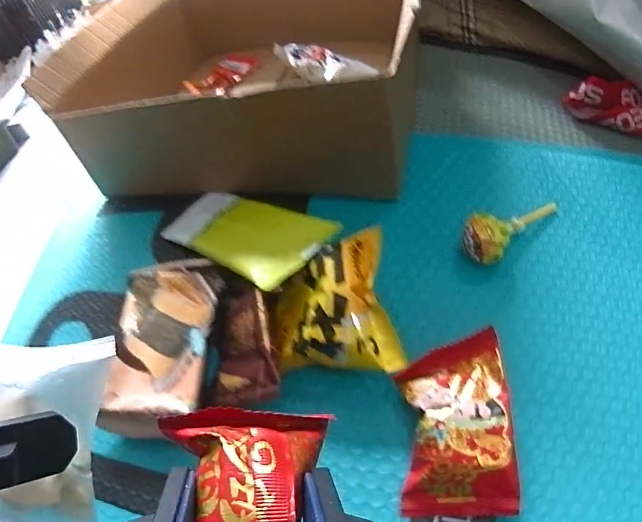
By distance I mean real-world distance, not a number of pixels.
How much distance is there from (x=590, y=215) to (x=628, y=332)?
0.268 feet

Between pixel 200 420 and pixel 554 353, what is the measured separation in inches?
7.00

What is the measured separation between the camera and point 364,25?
0.411 meters

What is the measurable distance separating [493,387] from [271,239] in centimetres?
12.9

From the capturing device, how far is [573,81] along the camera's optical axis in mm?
364

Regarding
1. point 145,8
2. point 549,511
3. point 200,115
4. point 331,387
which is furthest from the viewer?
point 145,8

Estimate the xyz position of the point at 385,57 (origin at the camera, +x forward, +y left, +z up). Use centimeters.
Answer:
(39.9, -6.5, 19.2)

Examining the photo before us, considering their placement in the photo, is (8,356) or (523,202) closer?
(8,356)

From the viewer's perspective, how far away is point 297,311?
0.709ft

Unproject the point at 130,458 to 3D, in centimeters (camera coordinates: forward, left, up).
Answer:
(20.4, 9.7, -9.9)

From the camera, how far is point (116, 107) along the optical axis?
25.4 centimetres

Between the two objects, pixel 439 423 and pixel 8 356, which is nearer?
pixel 8 356

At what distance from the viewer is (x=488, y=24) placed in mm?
386

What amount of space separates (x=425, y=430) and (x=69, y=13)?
2076 millimetres

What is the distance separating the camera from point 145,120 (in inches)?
10.27

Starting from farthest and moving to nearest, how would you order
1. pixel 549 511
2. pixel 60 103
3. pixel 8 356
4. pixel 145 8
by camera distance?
pixel 145 8, pixel 60 103, pixel 549 511, pixel 8 356

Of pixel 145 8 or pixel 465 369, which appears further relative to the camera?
pixel 145 8

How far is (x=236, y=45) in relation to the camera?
456mm

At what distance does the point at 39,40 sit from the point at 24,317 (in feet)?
5.554

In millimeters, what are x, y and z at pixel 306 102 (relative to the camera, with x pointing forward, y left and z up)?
(234, 5, 84)

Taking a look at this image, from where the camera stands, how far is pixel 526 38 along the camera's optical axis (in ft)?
1.224

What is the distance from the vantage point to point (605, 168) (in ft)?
0.903

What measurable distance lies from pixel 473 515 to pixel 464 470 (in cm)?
2.3
